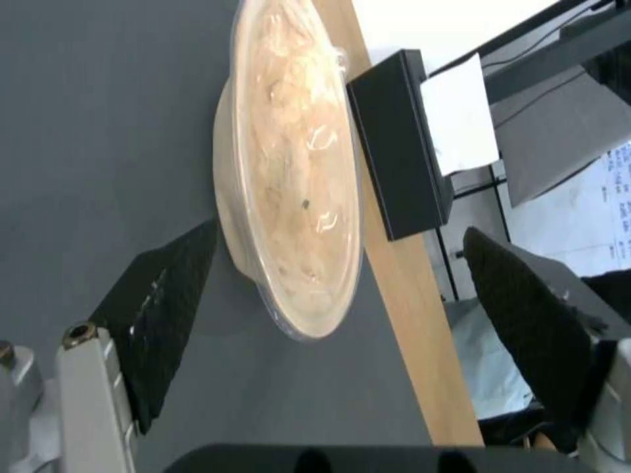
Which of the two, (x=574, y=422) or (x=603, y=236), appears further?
(x=603, y=236)

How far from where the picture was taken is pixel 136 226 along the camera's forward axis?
7.57 inches

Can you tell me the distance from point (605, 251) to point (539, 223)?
42.3cm

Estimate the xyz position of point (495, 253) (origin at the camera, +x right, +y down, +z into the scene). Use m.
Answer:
(0.061, 0.004, 0.108)

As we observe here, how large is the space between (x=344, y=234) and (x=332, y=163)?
5.1 centimetres

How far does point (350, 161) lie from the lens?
0.293 m

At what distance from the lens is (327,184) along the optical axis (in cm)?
28.8

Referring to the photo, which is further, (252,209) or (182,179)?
(182,179)

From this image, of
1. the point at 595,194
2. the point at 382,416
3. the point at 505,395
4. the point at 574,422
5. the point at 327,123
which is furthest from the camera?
the point at 595,194

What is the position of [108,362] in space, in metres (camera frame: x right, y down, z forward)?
(-0.045, 0.021, 0.070)

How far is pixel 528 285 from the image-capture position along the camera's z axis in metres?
0.094

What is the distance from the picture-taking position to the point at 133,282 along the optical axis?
87mm

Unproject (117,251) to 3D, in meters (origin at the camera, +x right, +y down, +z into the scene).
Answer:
(-0.112, 0.006, 0.181)

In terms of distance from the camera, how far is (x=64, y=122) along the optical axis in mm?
171

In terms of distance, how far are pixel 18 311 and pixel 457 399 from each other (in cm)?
72.8

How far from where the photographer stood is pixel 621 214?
2151mm

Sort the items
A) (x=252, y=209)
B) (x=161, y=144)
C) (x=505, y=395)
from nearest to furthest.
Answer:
(x=252, y=209)
(x=161, y=144)
(x=505, y=395)

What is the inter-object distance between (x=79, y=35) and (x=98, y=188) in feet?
0.225

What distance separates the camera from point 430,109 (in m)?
0.494

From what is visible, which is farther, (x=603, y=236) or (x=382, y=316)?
(x=603, y=236)

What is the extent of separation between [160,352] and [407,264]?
0.521m

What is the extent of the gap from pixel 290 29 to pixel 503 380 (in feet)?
3.812

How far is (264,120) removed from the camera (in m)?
0.262
